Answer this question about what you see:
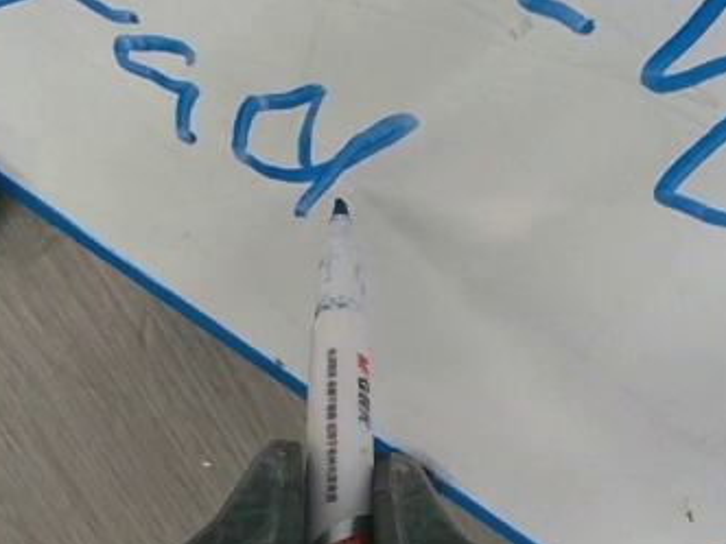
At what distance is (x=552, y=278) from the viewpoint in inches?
7.59

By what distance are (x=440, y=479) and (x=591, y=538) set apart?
0.146ft

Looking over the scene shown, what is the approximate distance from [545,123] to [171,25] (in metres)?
0.07

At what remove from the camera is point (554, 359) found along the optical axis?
21.0 cm

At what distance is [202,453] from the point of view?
0.28 meters

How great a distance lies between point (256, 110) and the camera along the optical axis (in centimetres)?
19.3

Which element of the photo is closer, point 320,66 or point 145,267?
point 320,66

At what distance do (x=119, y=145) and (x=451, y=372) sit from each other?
0.09 meters

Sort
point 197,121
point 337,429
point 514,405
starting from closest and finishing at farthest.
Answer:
point 337,429 < point 197,121 < point 514,405

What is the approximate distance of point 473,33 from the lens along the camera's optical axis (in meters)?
0.16

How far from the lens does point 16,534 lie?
0.27 meters

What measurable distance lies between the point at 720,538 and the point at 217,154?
0.15 m

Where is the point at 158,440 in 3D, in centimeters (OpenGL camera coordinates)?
(-6.1, -5.0, -27.7)

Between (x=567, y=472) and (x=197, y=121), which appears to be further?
(x=567, y=472)

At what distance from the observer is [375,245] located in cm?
20.7

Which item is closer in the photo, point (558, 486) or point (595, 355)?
point (595, 355)

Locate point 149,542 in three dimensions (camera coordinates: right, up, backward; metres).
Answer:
(-0.064, -0.082, -0.279)

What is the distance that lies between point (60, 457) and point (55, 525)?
21 millimetres

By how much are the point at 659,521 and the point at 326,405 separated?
5.09 inches

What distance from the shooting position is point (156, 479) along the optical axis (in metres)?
0.28

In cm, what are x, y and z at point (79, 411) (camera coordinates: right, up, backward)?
(-8.3, -4.1, -27.3)

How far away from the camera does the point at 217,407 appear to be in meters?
0.28

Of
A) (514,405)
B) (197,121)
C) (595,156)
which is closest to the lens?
(595,156)
